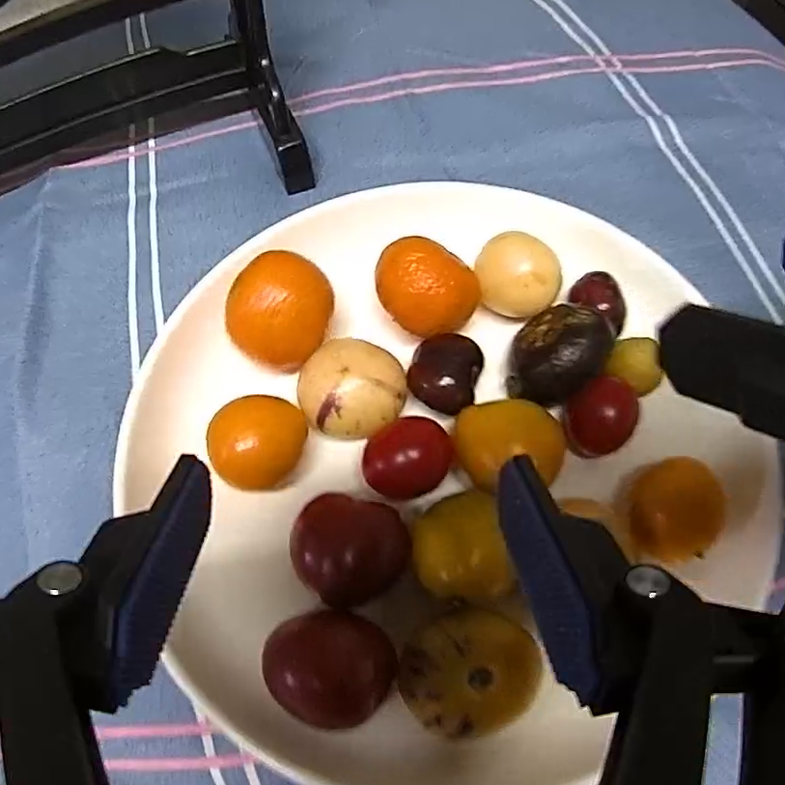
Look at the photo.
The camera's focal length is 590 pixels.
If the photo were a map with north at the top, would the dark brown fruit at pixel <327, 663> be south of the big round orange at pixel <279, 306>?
yes
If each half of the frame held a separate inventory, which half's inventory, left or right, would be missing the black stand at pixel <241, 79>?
right
